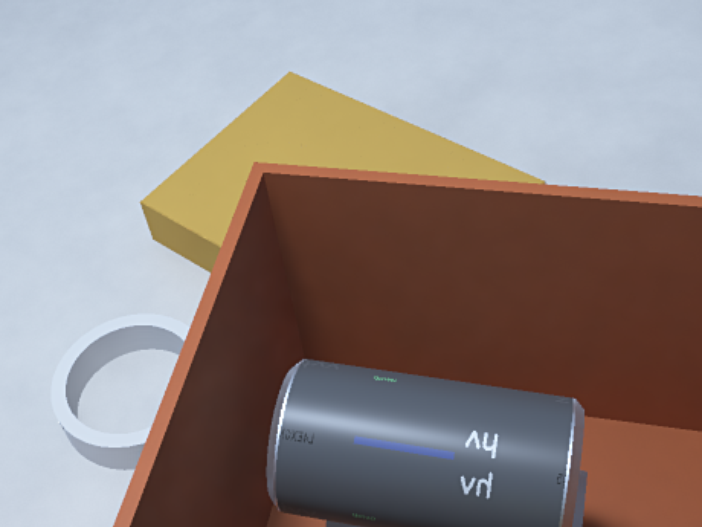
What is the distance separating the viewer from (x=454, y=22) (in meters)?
0.838

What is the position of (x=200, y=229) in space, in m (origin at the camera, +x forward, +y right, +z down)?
(0.669, -0.093, -0.021)

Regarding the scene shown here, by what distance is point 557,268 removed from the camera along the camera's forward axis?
51.0 cm

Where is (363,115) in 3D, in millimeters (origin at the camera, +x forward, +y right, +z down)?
(723, 8, -98)

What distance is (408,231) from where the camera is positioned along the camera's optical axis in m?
0.513

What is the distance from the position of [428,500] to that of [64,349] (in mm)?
320

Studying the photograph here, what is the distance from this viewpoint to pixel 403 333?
0.574 m

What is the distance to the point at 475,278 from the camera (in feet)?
1.732

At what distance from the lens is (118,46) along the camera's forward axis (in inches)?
34.05

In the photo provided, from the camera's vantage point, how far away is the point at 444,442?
0.425 metres

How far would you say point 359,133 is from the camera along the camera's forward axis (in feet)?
2.335
